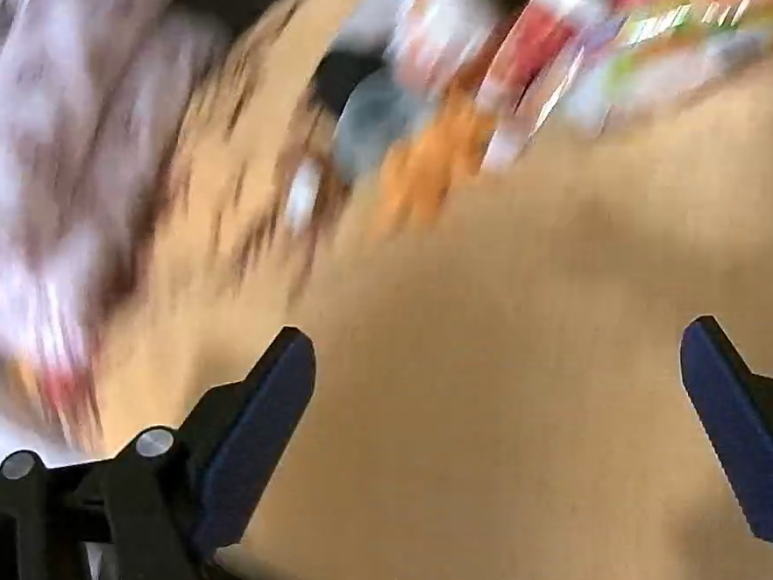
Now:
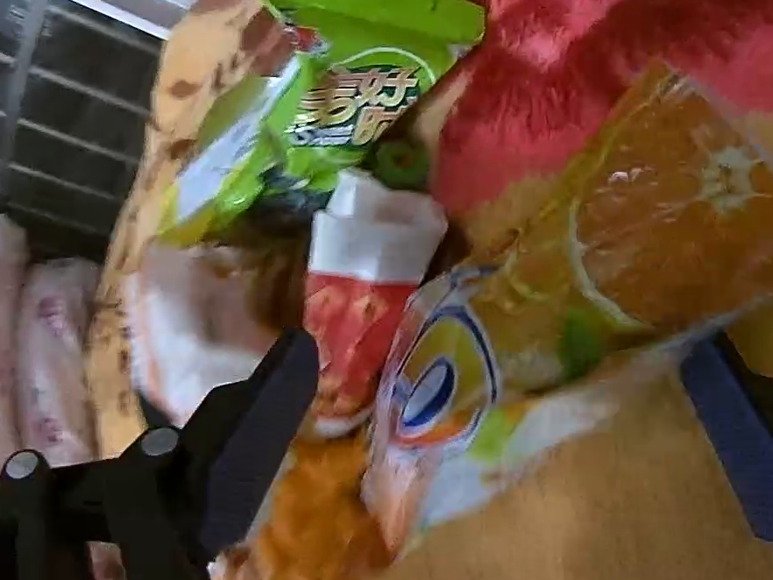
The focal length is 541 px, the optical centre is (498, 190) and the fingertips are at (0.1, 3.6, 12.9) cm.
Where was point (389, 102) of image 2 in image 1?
out of view
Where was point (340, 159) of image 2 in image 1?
out of view
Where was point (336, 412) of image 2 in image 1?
[502, 79]
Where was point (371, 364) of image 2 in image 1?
[537, 60]
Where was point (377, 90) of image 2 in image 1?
out of view
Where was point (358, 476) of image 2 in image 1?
[493, 124]
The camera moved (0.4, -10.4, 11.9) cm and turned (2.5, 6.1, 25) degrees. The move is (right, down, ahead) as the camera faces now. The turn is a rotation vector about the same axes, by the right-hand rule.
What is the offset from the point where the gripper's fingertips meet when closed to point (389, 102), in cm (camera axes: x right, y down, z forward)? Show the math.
In image 1: out of view, so can't triangulate
Depth by eye ≈ 15.8 cm
Right of the camera = (x − centre x) × depth / focal length = (389 − 498) × 15.8 / 541 = -3.2 cm
Down from the camera = (y − centre y) × depth / focal length = (102 − 190) × 15.8 / 541 = -2.6 cm
From the fingertips = (right, down, depth) − fingertips = (-3.2, -2.6, 15.8) − (0.1, 3.6, 12.9) = (-3.3, -6.2, 2.9) cm
Is that point where the fingertips would close? no
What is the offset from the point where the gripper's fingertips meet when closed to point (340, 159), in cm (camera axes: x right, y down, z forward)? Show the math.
In image 1: out of view, so can't triangulate
Depth by eye ≈ 16.1 cm
Right of the camera ≈ -4.9 cm
Down from the camera ≈ -1.0 cm
From the fingertips = (right, down, depth) − fingertips = (-4.9, -1.0, 16.1) − (0.1, 3.6, 12.9) = (-5.0, -4.6, 3.2) cm
Is that point where the fingertips would close? no
